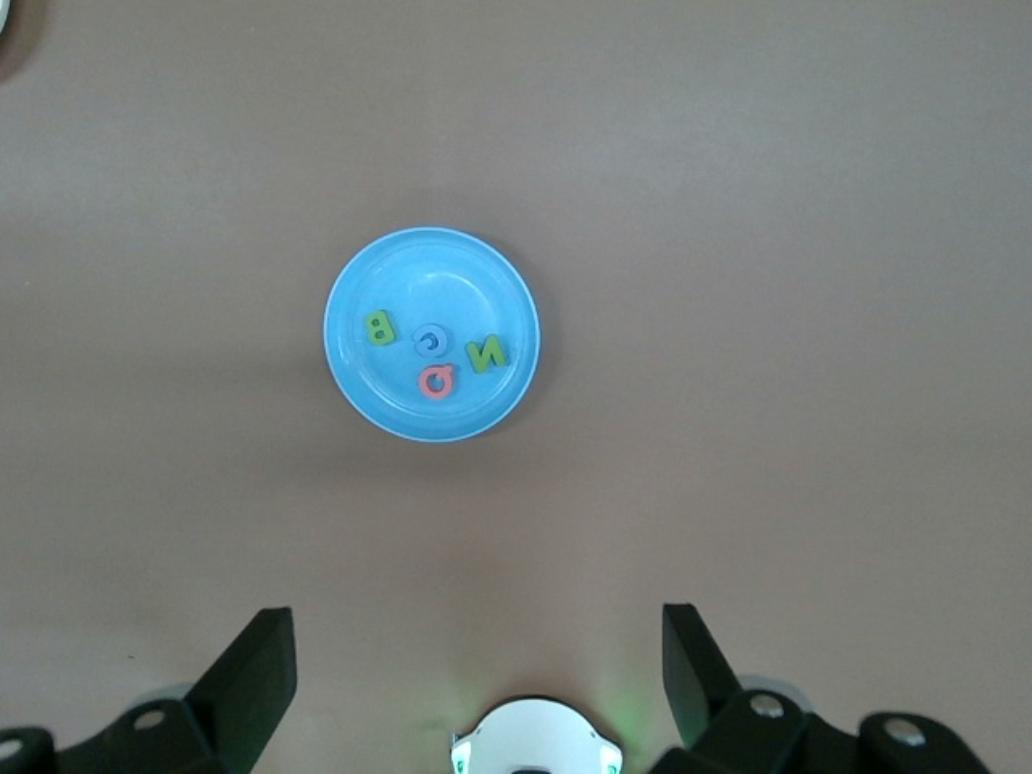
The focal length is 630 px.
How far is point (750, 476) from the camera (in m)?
0.61
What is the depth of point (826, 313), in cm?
56.7
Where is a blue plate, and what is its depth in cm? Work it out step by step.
Position in the image: (431, 331)
Opposite edges: (324, 334), (539, 334)
Size in pixels = 539 - 324 = 215 px
Actual size ≈ 19.7 cm
Depth = focal length * actual size / size in pixels = 630 * 19.7 / 215 = 57.7 cm
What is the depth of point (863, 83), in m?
0.52
